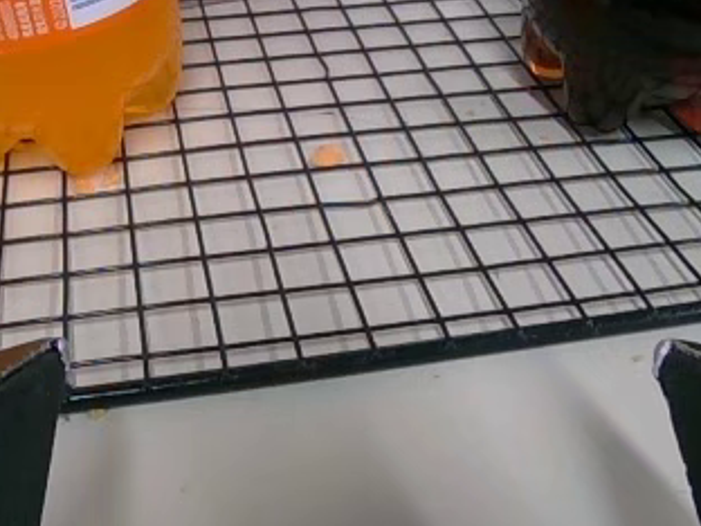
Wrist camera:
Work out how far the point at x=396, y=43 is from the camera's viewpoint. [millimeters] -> 247
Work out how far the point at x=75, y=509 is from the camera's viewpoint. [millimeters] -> 128
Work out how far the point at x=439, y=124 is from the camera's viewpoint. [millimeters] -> 214
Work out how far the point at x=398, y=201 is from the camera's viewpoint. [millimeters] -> 191
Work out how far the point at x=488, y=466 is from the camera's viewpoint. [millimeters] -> 138
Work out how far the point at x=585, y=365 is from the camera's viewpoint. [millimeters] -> 155
